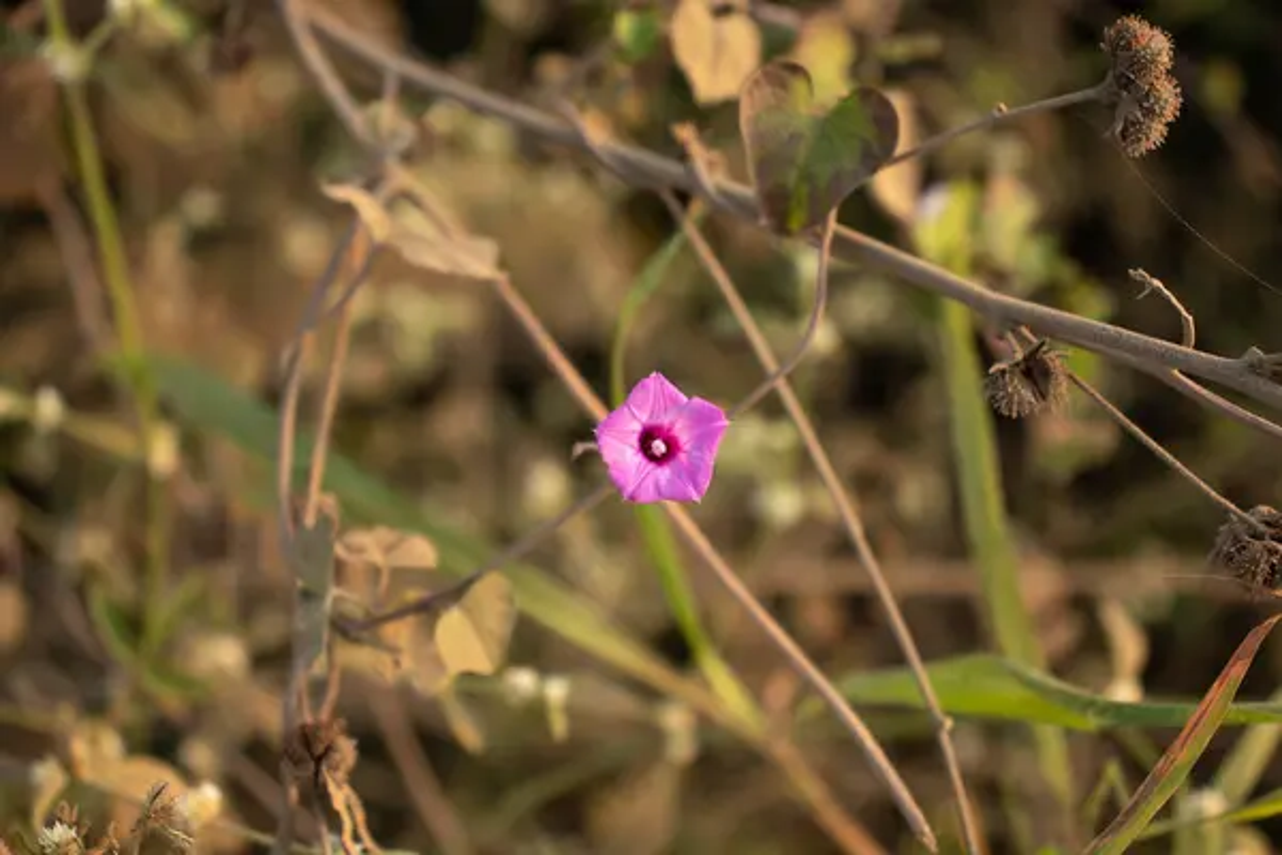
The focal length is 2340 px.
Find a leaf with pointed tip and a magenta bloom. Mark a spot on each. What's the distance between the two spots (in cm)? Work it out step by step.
Leaf with pointed tip: pixel (810, 144), depth ≈ 35.6 cm
Magenta bloom: pixel (661, 443), depth ≈ 33.5 cm
Difference in the image plane ≈ 5.1 cm
Depth difference = 35.6 - 33.5 = 2.1 cm
Total distance = √(difference in the image plane² + depth difference²) = √(5.1² + 2.1²) = 5.5 cm
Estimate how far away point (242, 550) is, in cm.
52.7
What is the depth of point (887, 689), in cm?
39.7
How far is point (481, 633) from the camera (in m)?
0.369
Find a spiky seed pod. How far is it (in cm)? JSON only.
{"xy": [1142, 84], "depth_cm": 32.1}
